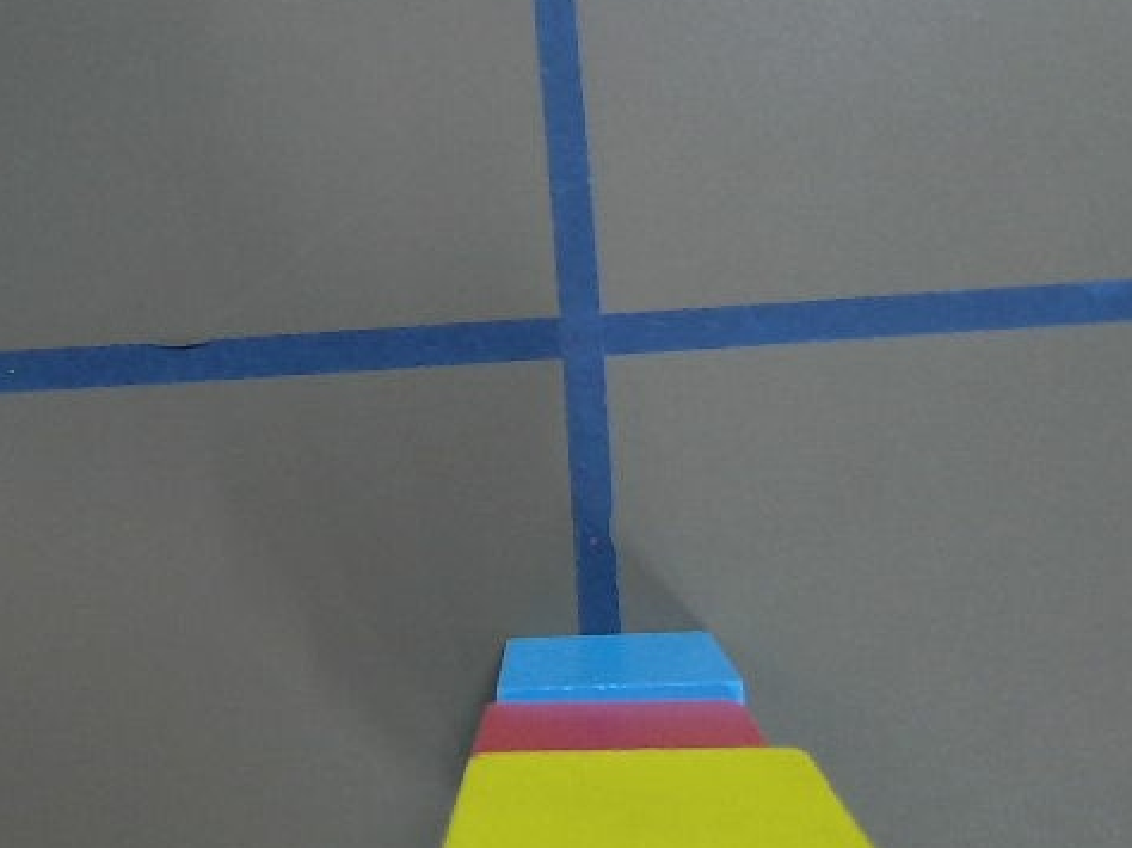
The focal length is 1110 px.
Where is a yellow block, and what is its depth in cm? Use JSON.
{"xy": [571, 822], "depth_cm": 15.0}
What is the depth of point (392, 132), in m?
0.27
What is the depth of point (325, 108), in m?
0.27
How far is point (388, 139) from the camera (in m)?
0.27
